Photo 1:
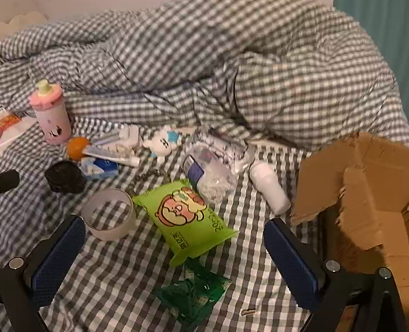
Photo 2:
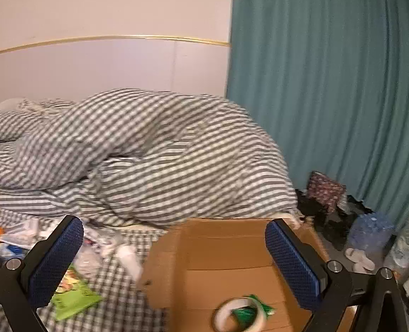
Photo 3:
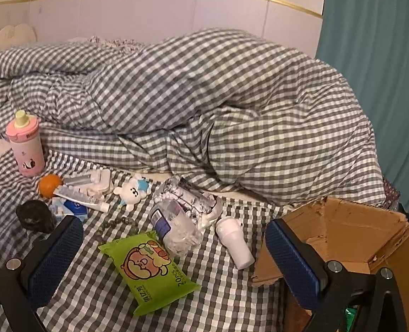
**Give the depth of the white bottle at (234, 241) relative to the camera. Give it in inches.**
Around 14.4 in

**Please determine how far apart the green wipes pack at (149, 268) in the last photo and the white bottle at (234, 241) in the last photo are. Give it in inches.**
Around 6.0 in

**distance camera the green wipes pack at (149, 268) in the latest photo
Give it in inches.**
Around 11.4 in

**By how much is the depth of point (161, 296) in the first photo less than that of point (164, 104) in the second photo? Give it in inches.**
12.4 in

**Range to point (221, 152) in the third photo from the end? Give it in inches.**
Around 16.5 in

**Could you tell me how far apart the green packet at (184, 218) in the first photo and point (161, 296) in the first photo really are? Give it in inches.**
Around 4.5 in

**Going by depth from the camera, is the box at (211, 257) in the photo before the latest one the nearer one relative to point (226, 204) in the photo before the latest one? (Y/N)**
Y

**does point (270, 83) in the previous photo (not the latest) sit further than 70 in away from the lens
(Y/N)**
N

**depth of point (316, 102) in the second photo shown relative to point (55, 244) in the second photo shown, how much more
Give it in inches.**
Around 57.6 in

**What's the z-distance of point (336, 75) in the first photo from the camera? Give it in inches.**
Around 13.9 in

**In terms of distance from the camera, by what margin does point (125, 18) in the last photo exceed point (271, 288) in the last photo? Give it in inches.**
Around 29.1 in

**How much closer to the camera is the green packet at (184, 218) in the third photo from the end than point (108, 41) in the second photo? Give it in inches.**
30.7 in

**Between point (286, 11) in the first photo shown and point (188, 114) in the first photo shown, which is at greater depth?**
Point (188, 114) in the first photo shown

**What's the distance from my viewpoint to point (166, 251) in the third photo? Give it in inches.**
Around 13.4 in

